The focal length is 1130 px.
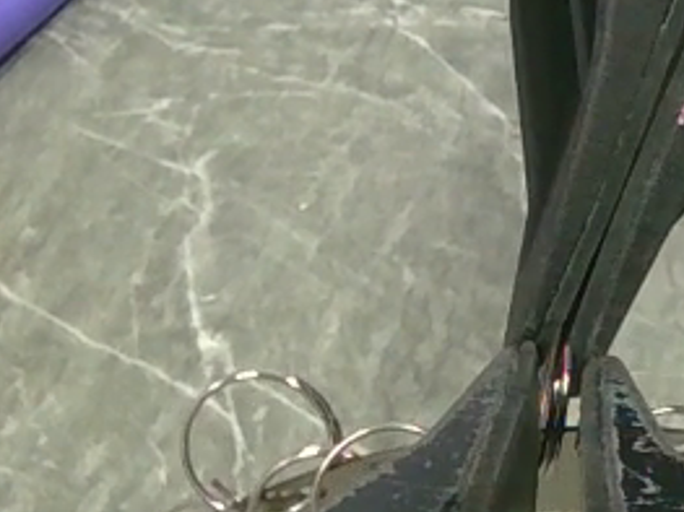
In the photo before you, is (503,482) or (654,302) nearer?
(503,482)

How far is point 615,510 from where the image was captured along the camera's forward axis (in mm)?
89

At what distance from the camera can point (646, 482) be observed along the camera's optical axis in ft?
0.31

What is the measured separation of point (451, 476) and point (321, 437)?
1.433ft

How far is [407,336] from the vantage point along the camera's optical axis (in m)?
0.57

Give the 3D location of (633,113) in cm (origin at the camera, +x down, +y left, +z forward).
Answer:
(-1.8, -3.7, 14.1)

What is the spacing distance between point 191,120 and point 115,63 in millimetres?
87

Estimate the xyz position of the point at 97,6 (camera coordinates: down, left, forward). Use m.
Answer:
(-0.172, 0.161, 0.829)

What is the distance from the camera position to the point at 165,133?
0.72m

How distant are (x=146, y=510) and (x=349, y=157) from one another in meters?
0.24

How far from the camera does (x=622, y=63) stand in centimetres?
14.0

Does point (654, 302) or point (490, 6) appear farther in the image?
point (490, 6)

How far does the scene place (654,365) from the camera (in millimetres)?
525

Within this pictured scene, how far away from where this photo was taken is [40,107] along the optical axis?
0.75m

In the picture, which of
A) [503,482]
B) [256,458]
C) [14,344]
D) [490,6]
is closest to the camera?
[503,482]

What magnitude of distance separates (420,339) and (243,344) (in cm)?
8.8

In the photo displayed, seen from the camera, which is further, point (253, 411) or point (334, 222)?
point (334, 222)

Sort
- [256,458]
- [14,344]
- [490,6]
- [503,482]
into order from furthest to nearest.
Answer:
[490,6] > [14,344] > [256,458] > [503,482]

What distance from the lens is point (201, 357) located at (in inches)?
22.99

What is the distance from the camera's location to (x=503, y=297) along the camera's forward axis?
0.57m

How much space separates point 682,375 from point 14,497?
0.31 meters

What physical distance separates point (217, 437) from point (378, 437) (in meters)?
0.07

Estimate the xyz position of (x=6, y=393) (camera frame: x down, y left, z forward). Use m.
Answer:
(0.066, 0.155, 0.590)
